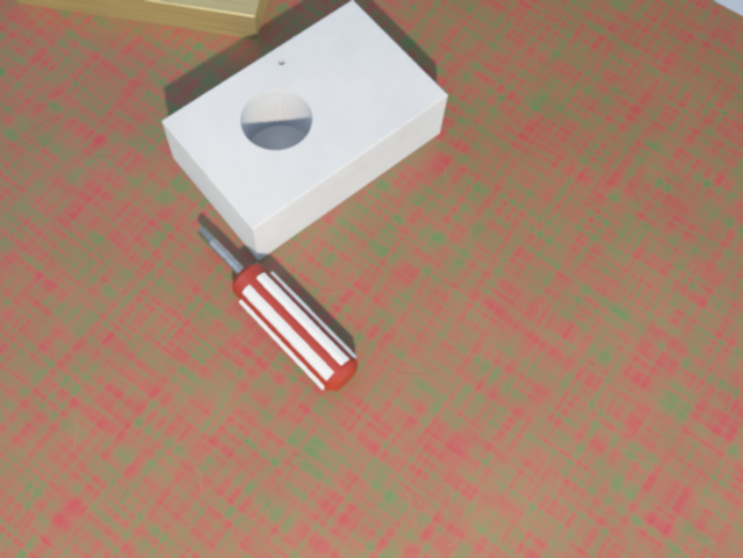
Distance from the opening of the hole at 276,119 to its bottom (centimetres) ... 3.5
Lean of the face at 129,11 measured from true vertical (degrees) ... 0
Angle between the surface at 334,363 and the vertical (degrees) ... 82
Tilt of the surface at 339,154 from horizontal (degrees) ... 0
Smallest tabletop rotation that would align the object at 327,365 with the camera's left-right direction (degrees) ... 46
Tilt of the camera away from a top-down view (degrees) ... 23
